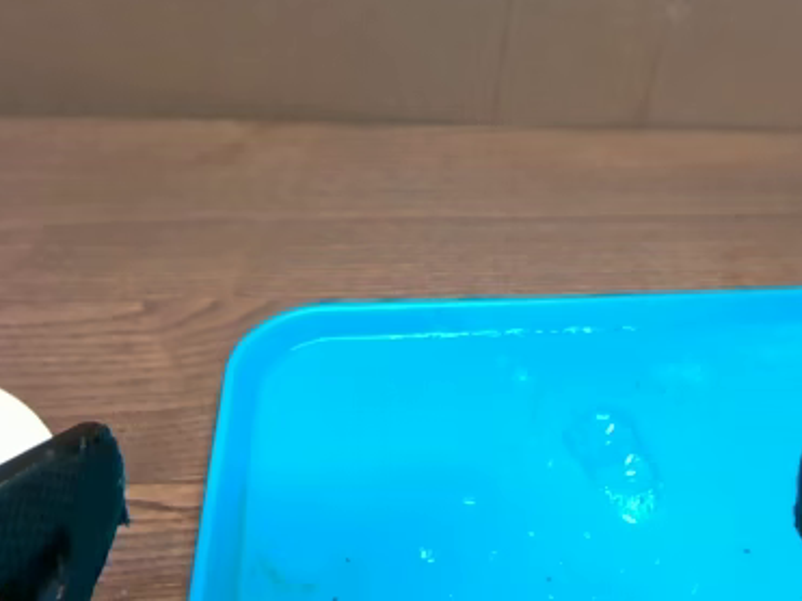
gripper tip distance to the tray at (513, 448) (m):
0.227
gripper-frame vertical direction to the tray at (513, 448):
down
